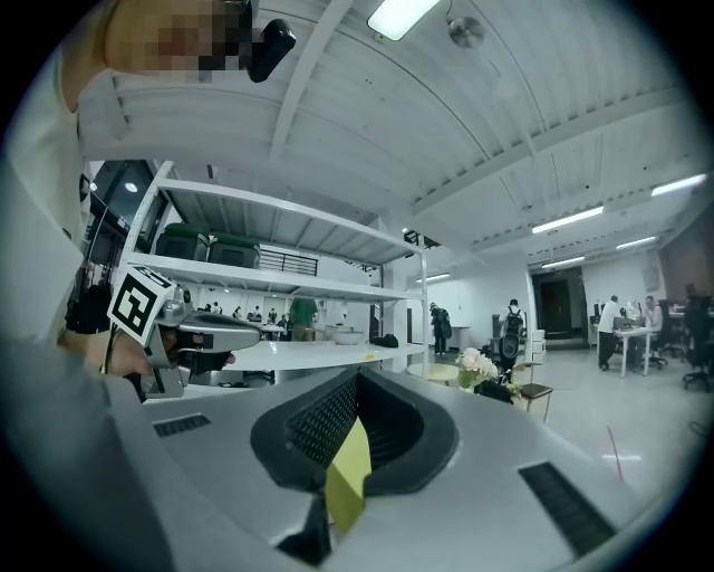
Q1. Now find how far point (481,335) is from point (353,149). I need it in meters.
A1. about 4.909 meters

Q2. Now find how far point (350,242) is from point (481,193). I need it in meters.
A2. about 2.062 meters

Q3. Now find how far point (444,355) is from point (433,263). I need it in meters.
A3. about 2.624 meters

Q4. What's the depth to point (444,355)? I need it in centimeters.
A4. about 394.7 centimeters

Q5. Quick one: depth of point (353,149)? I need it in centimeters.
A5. about 146.7 centimeters

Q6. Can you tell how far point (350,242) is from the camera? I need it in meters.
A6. about 1.389 meters

